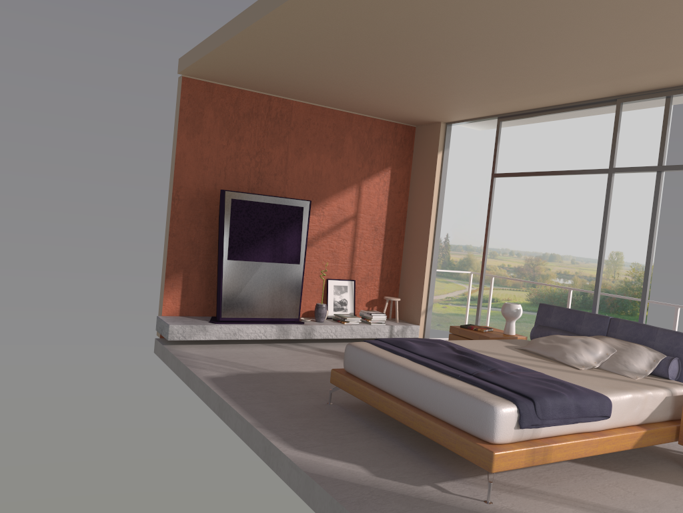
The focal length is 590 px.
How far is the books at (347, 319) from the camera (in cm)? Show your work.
Edge pixels: (334, 318), (360, 319)
Actual size ≈ 36.8 cm
Size in the image = √((360 - 334)² + (319 - 318)²) = 26 px
Distance from the camera = focal length × actual size / size in the image = 590 × 36.8 / 26 = 835.1 cm
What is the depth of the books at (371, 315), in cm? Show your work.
Edge pixels: (359, 314), (386, 316)
Actual size ≈ 37.7 cm
Size in the image = √((386 - 359)² + (316 - 314)²) = 27 px
Distance from the camera = focal length × actual size / size in the image = 590 × 37.7 / 27 = 823.8 cm
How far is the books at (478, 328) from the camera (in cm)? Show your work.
Edge pixels: (459, 325), (492, 330)
Actual size ≈ 37.4 cm
Size in the image = √((492 - 459)² + (330 - 325)²) = 33 px
Distance from the camera = focal length × actual size / size in the image = 590 × 37.4 / 33 = 668.7 cm
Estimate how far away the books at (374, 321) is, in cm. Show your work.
Edge pixels: (360, 320), (385, 323)
Actual size ≈ 34.7 cm
Size in the image = √((385 - 360)² + (323 - 320)²) = 25 px
Distance from the camera = focal length × actual size / size in the image = 590 × 34.7 / 25 = 818.9 cm
